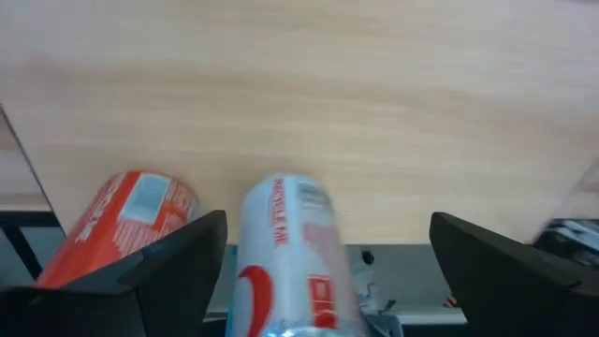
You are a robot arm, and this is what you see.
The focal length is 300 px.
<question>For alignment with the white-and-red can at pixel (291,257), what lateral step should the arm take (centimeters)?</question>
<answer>1.6 cm to the left</answer>
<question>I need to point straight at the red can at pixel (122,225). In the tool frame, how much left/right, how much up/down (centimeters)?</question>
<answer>10.2 cm to the left, then 2.3 cm down</answer>
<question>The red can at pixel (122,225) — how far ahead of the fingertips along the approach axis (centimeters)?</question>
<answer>3.8 cm</answer>
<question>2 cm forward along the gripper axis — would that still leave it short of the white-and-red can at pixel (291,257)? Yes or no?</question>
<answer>yes</answer>
